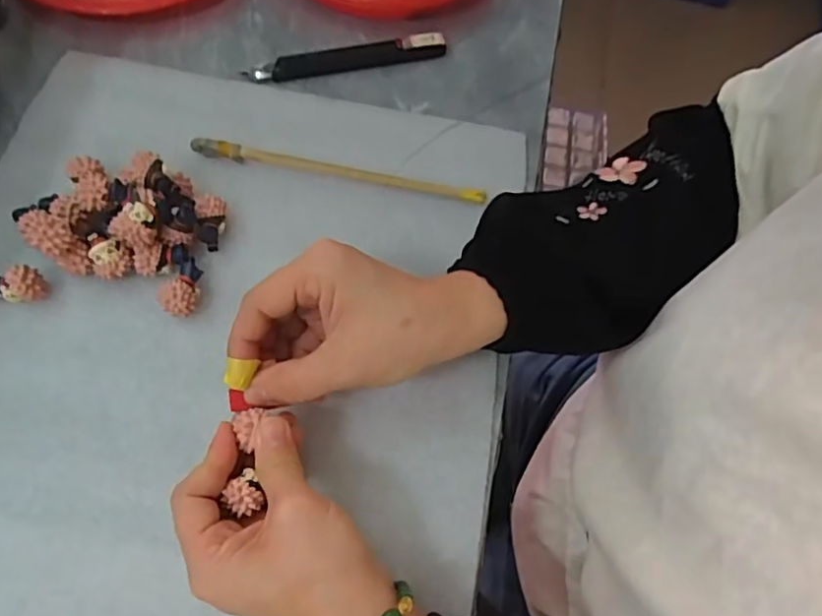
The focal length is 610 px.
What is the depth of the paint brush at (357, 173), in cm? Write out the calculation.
Edges: (190, 143), (488, 199)
Actual size across the view ≈ 18.5 cm
Size in pixels = √((488 − 190)² + (199 − 143)²) = 303 px
Depth = focal length × actual size / size in pixels = 610 × 18.5 / 303 = 37.2 cm
